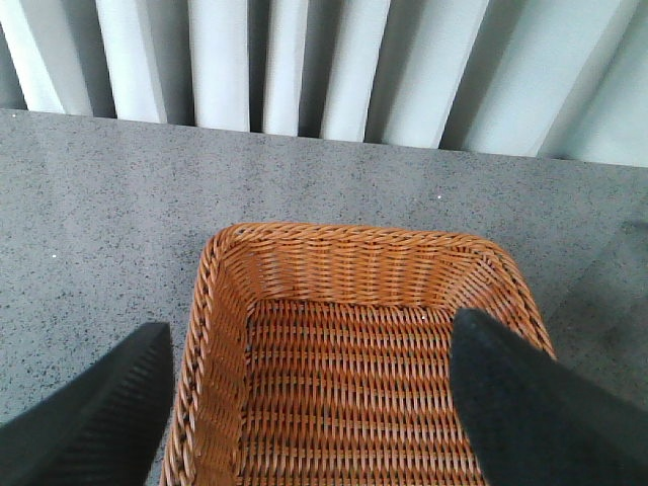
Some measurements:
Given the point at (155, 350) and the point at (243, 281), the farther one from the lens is the point at (243, 281).
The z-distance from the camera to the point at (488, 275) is 39.4 cm.
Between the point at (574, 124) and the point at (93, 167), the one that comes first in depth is the point at (93, 167).
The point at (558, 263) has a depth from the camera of 49.4 cm.
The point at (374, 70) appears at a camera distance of 53.6 cm.
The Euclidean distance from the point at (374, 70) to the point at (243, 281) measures 28.0 cm.
